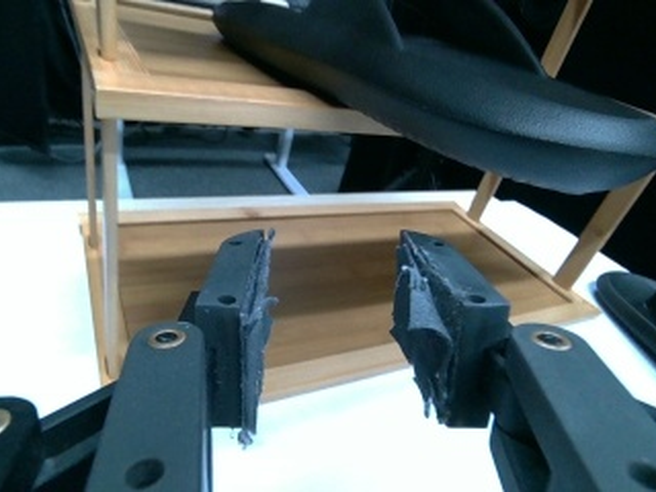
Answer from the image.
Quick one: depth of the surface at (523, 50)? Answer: About 20.8 cm
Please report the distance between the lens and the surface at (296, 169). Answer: About 220.0 cm
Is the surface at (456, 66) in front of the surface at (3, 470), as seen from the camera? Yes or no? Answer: No
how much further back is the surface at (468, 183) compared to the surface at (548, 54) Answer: About 124.8 cm
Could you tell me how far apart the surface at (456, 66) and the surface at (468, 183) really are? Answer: About 167.0 cm
